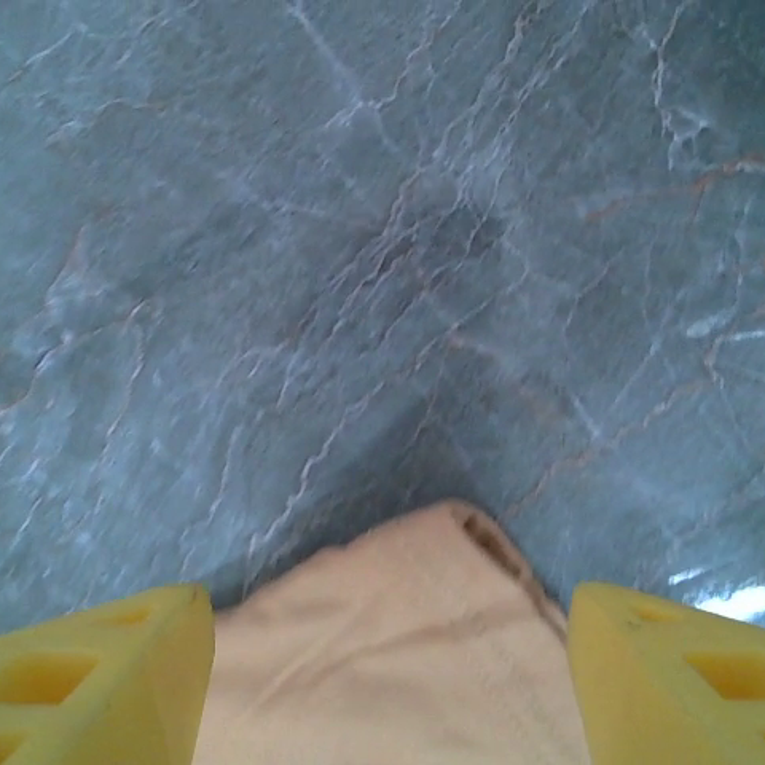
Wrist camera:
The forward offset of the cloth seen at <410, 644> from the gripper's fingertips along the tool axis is 26 mm.
